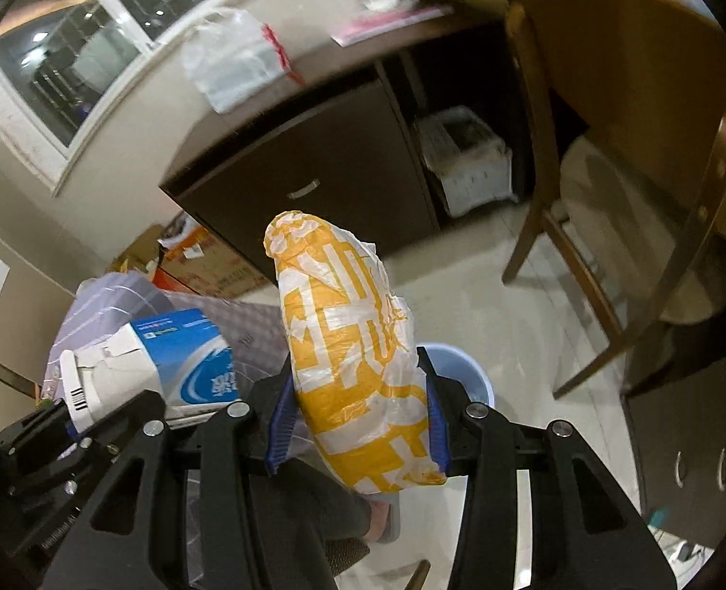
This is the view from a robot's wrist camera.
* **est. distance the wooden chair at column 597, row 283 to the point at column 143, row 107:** 1.360 m
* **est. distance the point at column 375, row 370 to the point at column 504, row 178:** 0.885 m
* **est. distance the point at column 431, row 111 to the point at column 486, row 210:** 0.409 m
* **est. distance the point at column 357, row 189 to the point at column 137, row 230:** 1.137 m
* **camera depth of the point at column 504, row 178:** 0.772 m
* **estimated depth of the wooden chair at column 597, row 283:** 0.400 m
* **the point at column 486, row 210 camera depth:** 0.885 m
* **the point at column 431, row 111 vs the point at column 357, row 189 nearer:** the point at column 357, row 189
